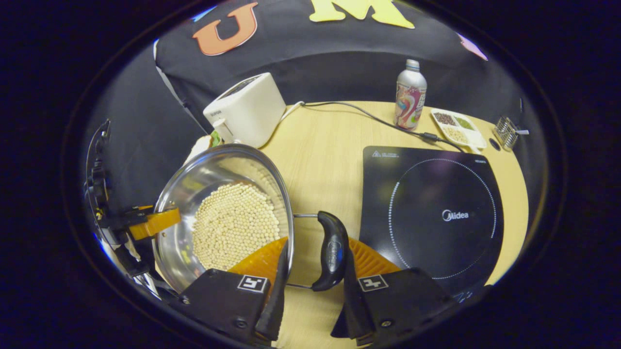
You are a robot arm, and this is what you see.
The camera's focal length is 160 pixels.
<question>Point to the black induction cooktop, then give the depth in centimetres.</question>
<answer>(432,213), 15.9 cm</answer>
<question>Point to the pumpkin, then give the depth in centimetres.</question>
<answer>I can't find the pumpkin in this picture.</answer>
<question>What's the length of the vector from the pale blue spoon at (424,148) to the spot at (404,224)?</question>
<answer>The camera can't see the pale blue spoon from here.</answer>
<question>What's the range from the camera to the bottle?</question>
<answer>About 23.8 cm.</answer>
